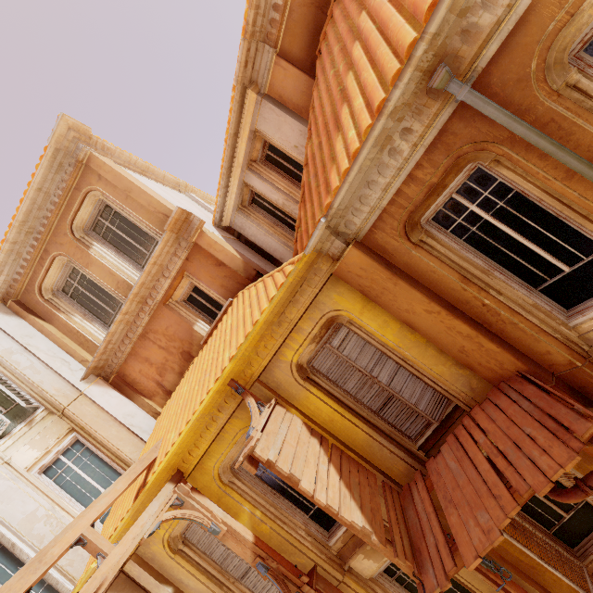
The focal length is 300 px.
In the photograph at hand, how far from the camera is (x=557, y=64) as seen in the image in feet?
9.59

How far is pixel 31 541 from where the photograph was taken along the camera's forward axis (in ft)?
21.7

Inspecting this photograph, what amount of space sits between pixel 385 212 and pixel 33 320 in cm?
1043

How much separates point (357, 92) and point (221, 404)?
575 centimetres

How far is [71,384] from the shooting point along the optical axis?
850 cm

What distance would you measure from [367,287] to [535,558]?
5.67m

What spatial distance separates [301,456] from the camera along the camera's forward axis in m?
4.78

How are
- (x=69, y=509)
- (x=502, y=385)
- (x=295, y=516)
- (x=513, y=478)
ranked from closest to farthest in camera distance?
(x=513, y=478) < (x=502, y=385) < (x=295, y=516) < (x=69, y=509)

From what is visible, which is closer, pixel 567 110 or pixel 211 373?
pixel 567 110

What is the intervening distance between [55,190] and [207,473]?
28.4 ft

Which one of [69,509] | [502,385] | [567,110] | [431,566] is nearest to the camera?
[567,110]

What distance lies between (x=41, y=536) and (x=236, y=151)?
34.5 feet

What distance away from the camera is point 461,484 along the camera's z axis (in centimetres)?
449

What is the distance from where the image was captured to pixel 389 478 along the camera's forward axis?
5.68 m

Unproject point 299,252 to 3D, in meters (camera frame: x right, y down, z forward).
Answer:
(0.06, -0.78, 5.25)

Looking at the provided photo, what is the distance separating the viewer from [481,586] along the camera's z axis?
5.73 meters

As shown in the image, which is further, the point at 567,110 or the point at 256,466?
the point at 256,466

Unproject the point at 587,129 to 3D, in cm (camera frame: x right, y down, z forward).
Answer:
(294, -169, 299)

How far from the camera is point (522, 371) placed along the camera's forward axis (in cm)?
478

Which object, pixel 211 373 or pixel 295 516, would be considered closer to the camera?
pixel 211 373

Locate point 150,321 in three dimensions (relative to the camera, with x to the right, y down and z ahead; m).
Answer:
(-4.27, 0.75, 8.68)

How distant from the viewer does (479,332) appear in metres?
4.77

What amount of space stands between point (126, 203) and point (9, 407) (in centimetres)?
644
